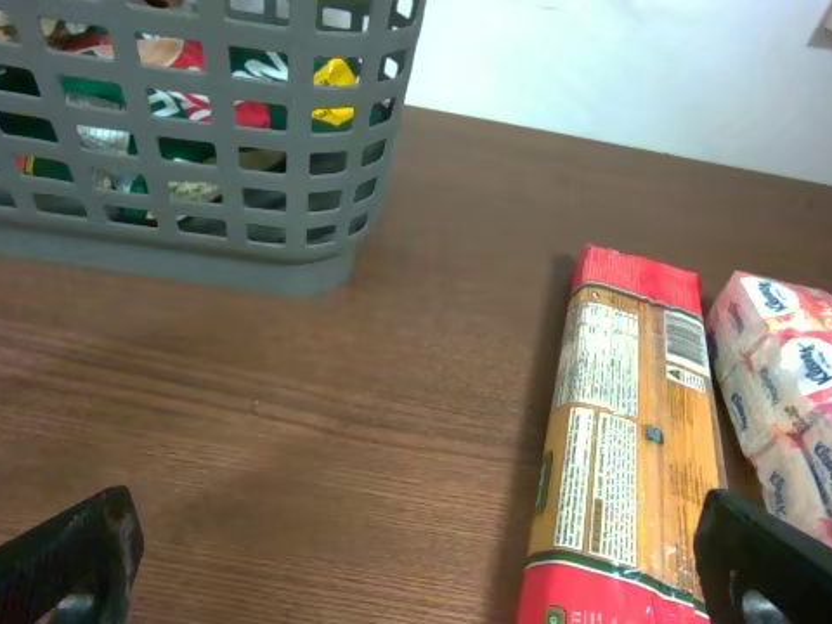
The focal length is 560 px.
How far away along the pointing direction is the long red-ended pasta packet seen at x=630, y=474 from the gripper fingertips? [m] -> 0.124 metres
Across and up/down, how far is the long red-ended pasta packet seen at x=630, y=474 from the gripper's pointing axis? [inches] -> 3.6 inches right, then 3.8 inches down
